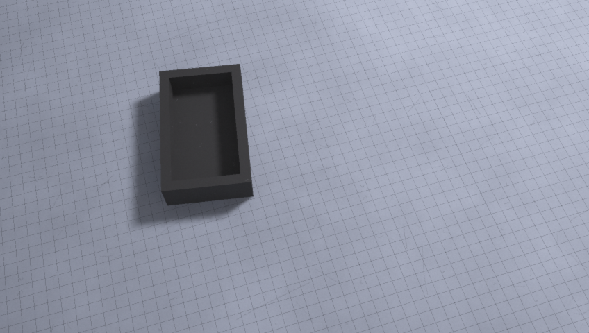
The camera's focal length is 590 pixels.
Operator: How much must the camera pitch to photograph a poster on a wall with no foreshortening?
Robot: 62°
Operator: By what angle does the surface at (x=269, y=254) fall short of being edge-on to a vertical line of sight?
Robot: 90°
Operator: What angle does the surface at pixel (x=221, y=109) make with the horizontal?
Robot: 0°
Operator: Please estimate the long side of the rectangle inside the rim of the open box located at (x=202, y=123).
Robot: 0.083 m
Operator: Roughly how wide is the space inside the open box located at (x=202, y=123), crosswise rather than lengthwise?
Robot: 0.045 m
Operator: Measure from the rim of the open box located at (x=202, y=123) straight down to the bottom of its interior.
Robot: 0.015 m
